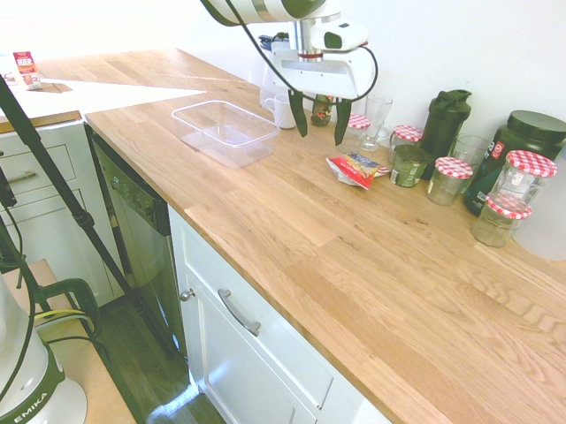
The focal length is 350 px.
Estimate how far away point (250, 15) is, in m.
0.49
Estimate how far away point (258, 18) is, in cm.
49.4
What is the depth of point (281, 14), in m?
0.47
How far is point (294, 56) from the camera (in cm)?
61.2
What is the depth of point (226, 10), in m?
0.50
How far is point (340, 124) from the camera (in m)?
0.63
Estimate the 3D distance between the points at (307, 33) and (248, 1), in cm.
11.1
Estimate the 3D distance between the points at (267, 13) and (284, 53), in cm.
14.9
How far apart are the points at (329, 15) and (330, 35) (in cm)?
3.4
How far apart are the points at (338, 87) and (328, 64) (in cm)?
4.0
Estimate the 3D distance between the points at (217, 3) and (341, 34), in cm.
18.6
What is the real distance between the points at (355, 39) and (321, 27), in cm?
5.6
